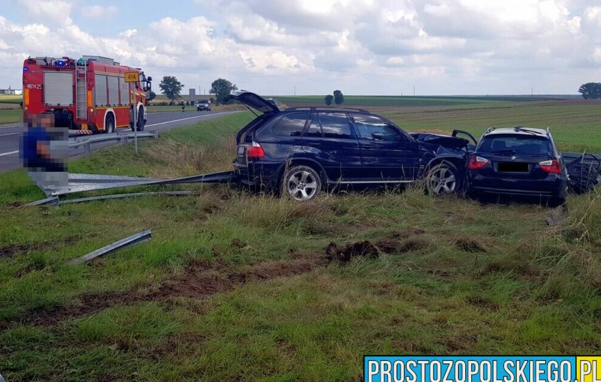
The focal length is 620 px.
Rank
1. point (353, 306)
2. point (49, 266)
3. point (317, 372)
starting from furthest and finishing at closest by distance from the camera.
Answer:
point (49, 266), point (353, 306), point (317, 372)

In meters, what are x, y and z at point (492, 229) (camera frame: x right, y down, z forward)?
(2.62, 0.52, 8.43)

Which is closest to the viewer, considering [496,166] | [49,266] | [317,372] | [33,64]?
[317,372]

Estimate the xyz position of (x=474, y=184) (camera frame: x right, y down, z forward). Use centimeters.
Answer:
(306, -12, 1087)

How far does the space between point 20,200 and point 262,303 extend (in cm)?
624

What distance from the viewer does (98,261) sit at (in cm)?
645

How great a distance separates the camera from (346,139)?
1088cm

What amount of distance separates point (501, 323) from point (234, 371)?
2157mm

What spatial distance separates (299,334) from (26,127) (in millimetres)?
7578

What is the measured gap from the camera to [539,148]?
10.6m

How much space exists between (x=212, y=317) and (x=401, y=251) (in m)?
2.88

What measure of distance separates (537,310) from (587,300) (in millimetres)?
489

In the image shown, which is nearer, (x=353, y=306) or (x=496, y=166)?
(x=353, y=306)

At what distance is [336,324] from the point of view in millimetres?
4784

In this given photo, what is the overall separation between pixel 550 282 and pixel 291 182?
5.44 m

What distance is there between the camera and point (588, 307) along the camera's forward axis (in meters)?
5.16

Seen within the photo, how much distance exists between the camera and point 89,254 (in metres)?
6.48

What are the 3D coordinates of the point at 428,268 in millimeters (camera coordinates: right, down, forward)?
(1325, 805, 6424)

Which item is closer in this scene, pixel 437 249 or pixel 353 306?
pixel 353 306

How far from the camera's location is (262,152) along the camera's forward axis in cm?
1024

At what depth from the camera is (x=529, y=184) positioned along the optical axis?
10410mm

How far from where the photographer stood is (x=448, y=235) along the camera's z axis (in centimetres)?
778

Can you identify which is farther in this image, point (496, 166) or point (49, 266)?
point (496, 166)
